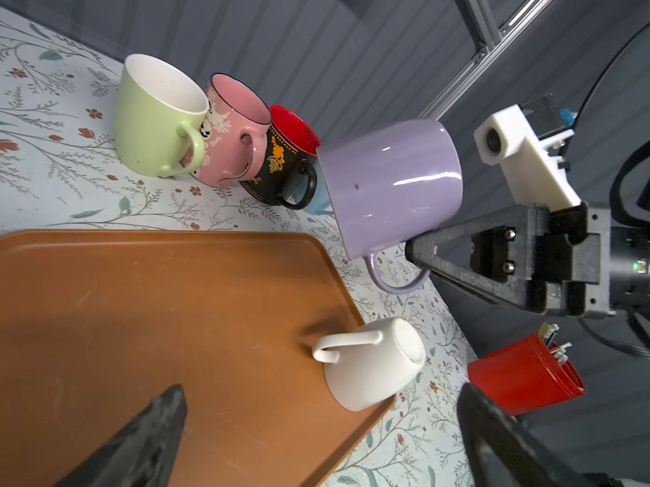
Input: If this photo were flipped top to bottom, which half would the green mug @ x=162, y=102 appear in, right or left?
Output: left
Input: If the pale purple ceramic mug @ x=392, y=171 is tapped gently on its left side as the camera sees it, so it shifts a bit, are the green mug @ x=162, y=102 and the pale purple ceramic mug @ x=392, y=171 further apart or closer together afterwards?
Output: further apart
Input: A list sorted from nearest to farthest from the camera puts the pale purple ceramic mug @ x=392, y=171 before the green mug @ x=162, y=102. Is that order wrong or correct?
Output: correct
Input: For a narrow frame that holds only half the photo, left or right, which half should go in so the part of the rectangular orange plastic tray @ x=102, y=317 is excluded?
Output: right
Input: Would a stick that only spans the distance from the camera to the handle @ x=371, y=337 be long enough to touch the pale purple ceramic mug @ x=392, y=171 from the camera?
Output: yes
